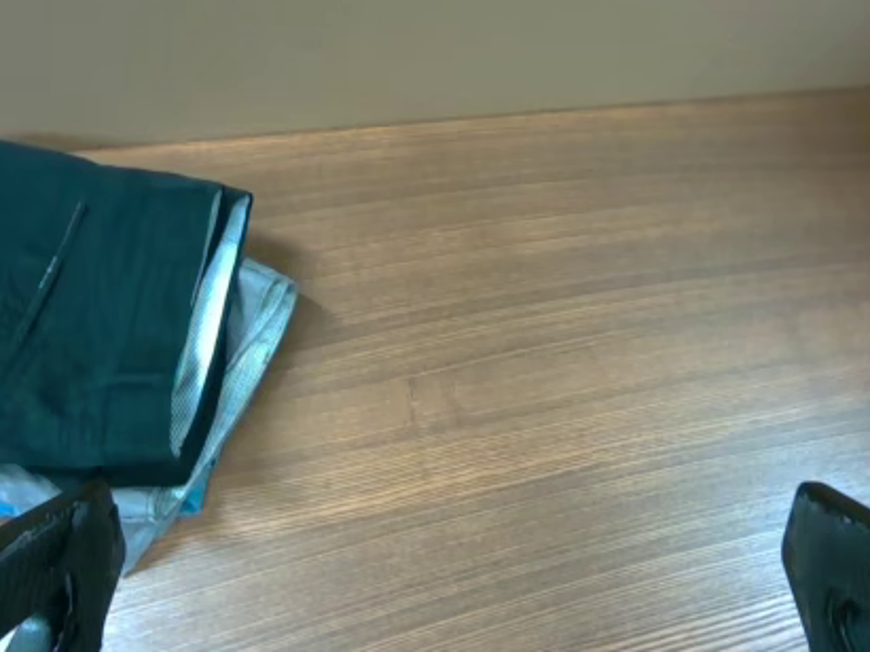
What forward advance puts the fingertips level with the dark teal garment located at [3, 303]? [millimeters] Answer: 311 millimeters.
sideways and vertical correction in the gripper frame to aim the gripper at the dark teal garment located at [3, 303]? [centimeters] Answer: 29.0 centimeters to the left, 13.7 centimeters down.
